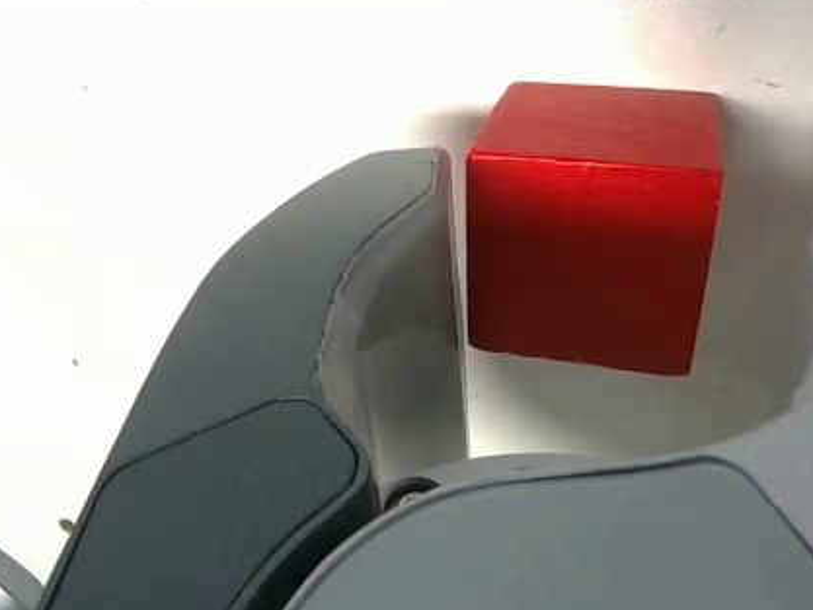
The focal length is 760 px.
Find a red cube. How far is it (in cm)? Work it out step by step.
Position in the image: (593, 223)
Edges: (466, 219), (715, 236)
Apparent size = √((715 − 466)² + (236 − 219)²) = 250 px
True size ≈ 4.0 cm
Distance from the camera = focal length × true size ÷ apparent size = 760 × 4.0 ÷ 250 = 12.2 cm
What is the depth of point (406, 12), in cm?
15.6
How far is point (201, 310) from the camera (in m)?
0.089
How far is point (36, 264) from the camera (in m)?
0.221
